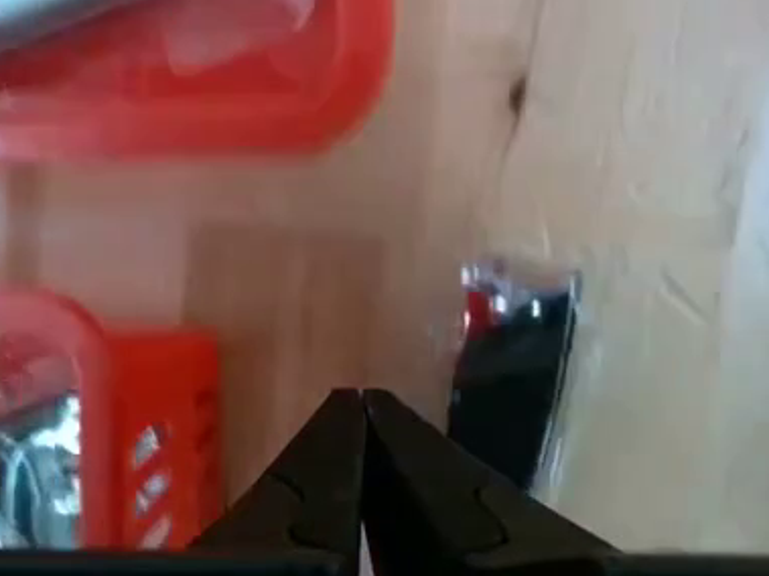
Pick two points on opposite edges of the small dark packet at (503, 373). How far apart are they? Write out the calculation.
Actual size ≈ 1.8 cm
Edges: (455, 368), (566, 380)
Size in the image = √((566 − 455)² + (380 − 368)²) = 112 px
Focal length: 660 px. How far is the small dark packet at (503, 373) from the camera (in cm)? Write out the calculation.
Distance = focal length × actual size / size in the image = 660 × 1.8 / 112 = 10.6 cm
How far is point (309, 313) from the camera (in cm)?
11.9
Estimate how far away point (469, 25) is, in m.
0.10
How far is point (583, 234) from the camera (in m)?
0.10
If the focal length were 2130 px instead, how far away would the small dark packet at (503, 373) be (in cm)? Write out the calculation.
Distance = focal length × actual size / size in the image = 2130 × 1.8 / 112 = 34.2 cm
